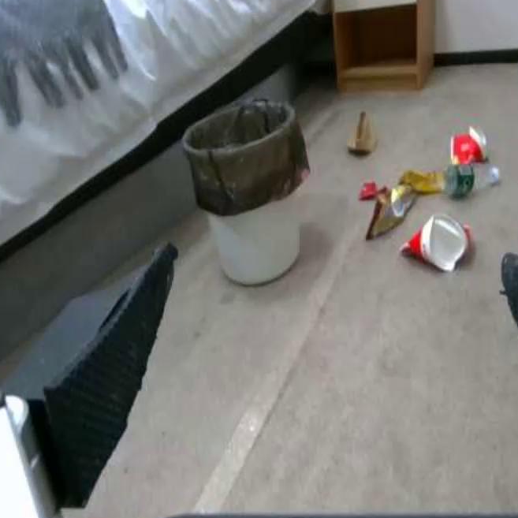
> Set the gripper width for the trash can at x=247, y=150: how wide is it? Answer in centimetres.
approximately 22.5 centimetres
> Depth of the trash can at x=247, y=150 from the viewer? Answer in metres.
approximately 0.740 metres
